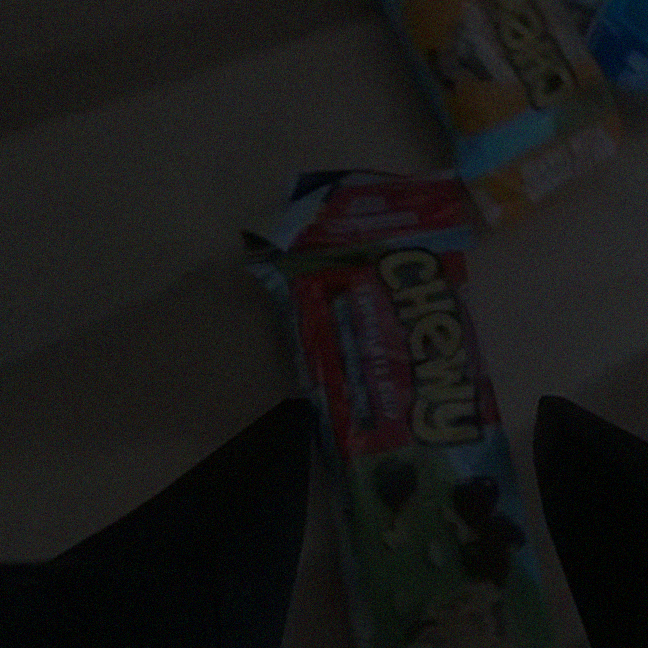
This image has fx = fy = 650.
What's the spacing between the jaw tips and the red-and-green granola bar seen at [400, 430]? 1.0 centimetres from the fingertips.
